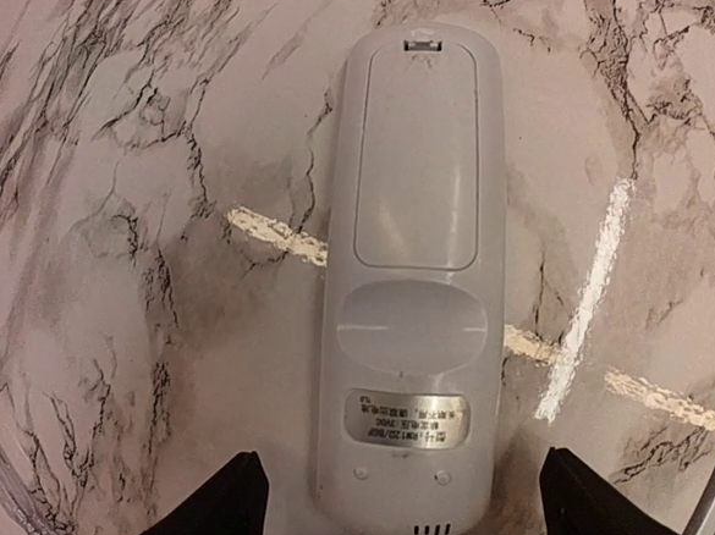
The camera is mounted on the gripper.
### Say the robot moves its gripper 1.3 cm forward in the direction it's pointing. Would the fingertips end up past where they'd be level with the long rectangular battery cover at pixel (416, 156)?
Nope

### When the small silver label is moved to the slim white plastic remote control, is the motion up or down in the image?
Up

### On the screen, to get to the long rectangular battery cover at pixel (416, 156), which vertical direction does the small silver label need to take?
Up

